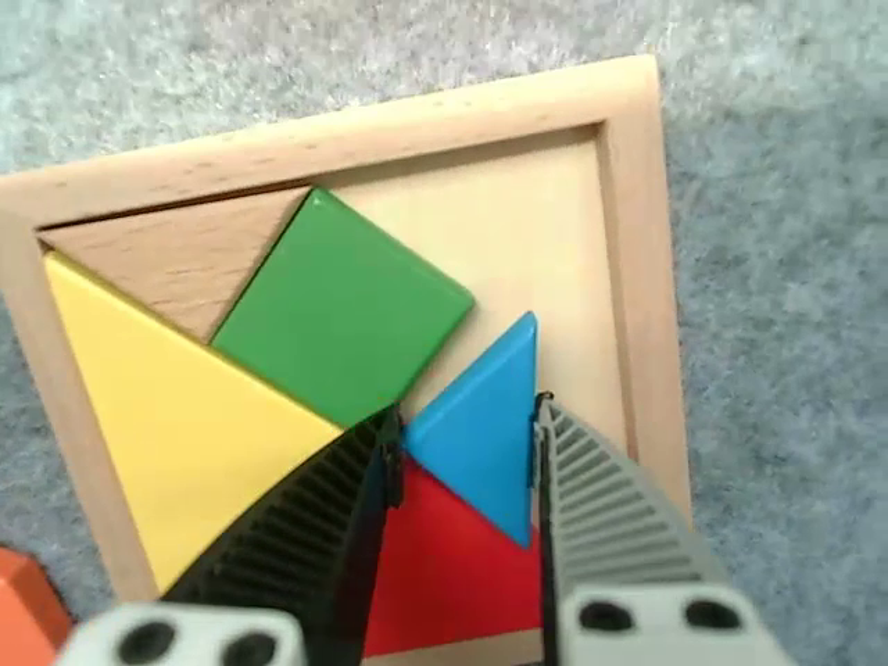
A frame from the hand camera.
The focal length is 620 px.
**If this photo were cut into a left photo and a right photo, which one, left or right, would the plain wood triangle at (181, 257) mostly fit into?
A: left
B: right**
A

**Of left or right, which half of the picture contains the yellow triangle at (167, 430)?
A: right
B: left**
B

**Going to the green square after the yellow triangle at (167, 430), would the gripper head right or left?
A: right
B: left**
A

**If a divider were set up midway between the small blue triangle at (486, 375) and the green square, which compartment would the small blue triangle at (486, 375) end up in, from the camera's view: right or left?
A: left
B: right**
B

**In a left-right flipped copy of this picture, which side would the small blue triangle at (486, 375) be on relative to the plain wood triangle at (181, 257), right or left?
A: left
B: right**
A

